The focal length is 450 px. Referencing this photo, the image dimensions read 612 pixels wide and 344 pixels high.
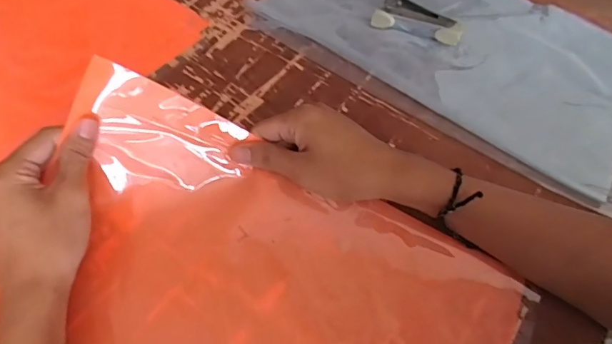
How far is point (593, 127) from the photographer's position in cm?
41.9

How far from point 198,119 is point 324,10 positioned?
0.216 metres

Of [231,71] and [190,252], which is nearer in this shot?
[190,252]

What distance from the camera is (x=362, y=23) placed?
18.61 inches

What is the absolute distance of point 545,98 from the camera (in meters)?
0.429

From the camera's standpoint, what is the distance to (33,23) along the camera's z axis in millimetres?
446

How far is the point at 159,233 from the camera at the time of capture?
34.5 cm

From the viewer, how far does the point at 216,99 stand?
0.415m

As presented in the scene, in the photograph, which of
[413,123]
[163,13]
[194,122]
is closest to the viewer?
[194,122]

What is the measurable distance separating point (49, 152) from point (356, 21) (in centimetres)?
32.5

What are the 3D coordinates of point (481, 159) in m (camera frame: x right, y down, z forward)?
(0.152, -0.011, 0.392)

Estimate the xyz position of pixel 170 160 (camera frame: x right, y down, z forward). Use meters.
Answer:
(-0.109, -0.010, 0.352)

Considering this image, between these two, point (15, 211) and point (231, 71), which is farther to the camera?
point (231, 71)

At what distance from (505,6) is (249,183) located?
0.354m

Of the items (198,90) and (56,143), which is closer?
(56,143)

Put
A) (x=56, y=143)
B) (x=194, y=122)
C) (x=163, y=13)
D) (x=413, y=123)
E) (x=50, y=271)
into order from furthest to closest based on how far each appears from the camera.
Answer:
(x=163, y=13), (x=413, y=123), (x=194, y=122), (x=56, y=143), (x=50, y=271)

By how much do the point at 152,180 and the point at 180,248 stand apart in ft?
0.197

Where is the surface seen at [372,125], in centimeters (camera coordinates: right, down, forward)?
(6.0, -4.4, 41.0)

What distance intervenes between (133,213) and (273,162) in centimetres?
11.8

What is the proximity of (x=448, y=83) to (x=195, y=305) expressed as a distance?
12.26 inches

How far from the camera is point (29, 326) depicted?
10.17 inches

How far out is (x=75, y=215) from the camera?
0.973ft

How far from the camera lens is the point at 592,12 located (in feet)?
1.677
